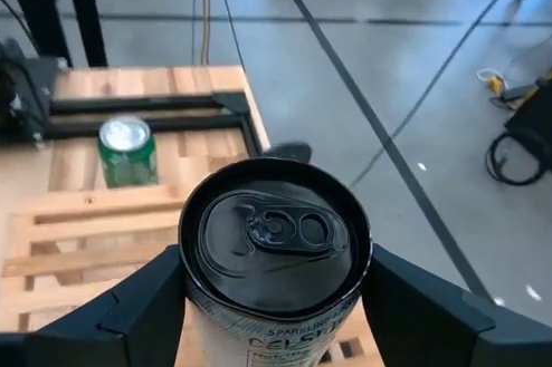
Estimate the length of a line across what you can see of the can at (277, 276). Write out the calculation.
Physical span ≈ 4.5 cm
Edges: (188, 276), (363, 276)
Span in pixels = 363 − 188 = 175 px
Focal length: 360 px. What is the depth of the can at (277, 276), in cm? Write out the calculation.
Distance from the camera = focal length × physical span ÷ span in pixels = 360 × 4.5 ÷ 175 = 9.3 cm
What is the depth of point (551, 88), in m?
1.819
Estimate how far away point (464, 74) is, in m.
2.513
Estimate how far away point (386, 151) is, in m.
1.916
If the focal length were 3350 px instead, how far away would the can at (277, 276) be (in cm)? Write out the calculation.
Distance from the camera = focal length × physical span ÷ span in pixels = 3350 × 4.5 ÷ 175 = 86.1 cm
